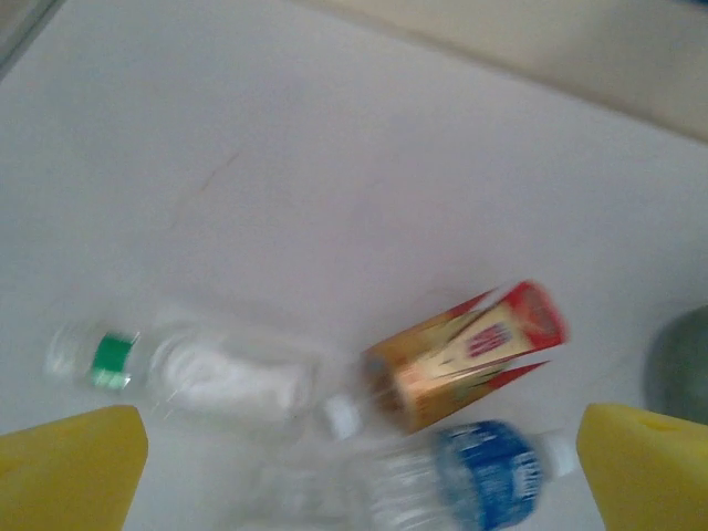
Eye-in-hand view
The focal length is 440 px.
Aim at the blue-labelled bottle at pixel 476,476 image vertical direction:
Down.
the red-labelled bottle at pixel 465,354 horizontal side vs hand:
Right.
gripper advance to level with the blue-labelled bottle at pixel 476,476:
11.4cm.
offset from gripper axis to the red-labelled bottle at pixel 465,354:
7.1cm to the right, 10.7cm down.
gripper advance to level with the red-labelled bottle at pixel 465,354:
16.6cm.
